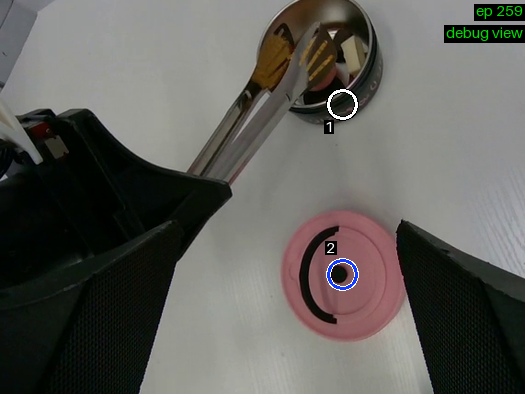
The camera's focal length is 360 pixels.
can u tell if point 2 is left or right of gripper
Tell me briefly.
Hmm, right.

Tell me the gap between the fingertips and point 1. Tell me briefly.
approx 8.6 in

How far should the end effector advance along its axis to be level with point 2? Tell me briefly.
Still 2.7 in.

